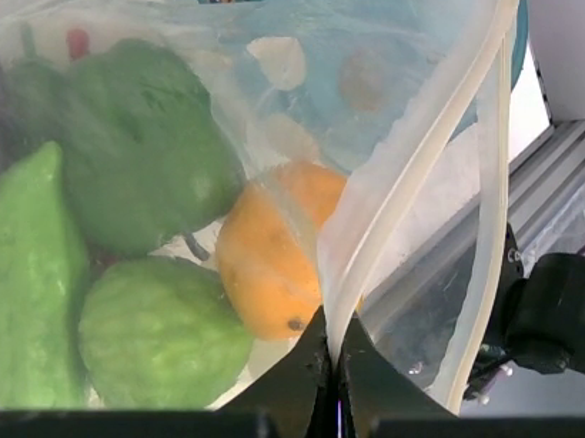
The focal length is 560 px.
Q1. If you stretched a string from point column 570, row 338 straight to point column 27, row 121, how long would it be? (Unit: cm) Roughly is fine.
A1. Around 37 cm, point to point.

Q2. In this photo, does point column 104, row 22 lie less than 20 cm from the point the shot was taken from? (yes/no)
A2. No

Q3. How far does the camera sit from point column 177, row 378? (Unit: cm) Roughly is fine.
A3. About 22 cm from the camera.

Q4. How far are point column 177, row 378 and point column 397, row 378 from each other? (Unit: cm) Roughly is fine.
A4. Approximately 15 cm.

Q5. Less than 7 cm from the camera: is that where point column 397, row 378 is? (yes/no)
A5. No

